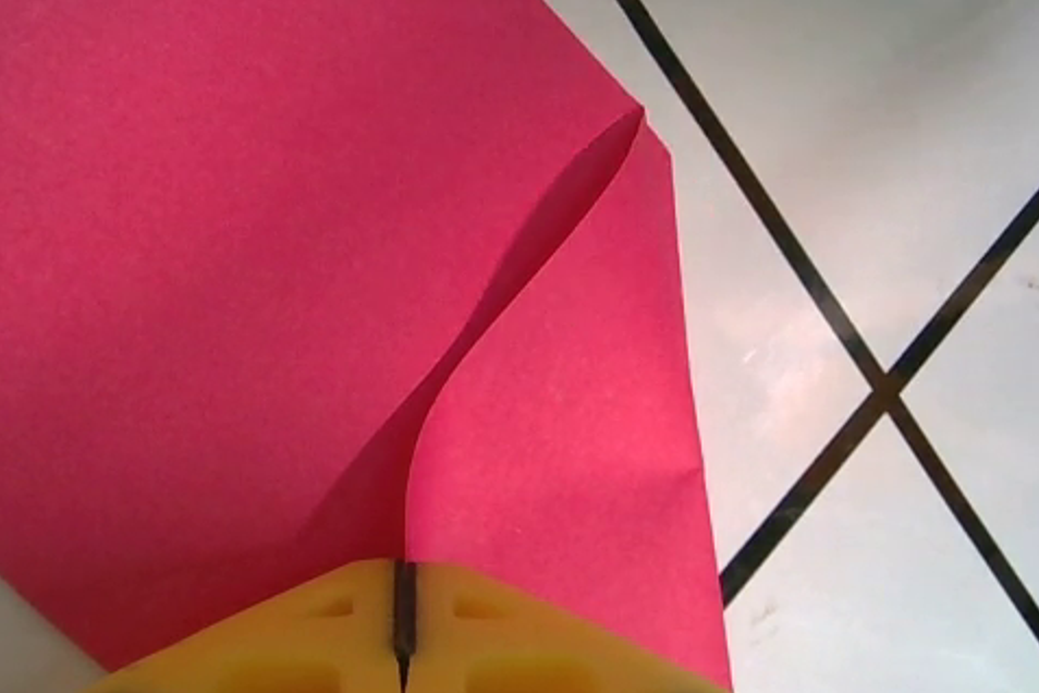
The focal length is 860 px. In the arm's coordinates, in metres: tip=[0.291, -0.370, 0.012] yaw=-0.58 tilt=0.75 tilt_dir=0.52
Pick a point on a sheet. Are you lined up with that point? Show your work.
Sheet: at (136, 157)
Spot straight below the gripper: (392, 601)
Offset right in the image ≈ -0.030 m
Offset up in the image ≈ 0.048 m
Image right, in the arm's axes = (cos(yaw), sin(yaw)) = (cos(-0.58), sin(-0.58)) = (0.836, -0.548)
Image up, in the arm's axes = (-sin(yaw), cos(yaw)) = (0.548, 0.836)
Move = offset right × image right + offset up × image up = -0.030 × (0.836, -0.548) + 0.048 × (0.548, 0.836) = (0.001, 0.057) m
New position = tip + move = (0.291, -0.370) + (0.001, 0.057) = (0.292, -0.313) m
Distance to move = √(0.001² + 0.057²) = 0.057 m
Lined up (within 0.02 m)? 0.057 ≥ 0.02, so no
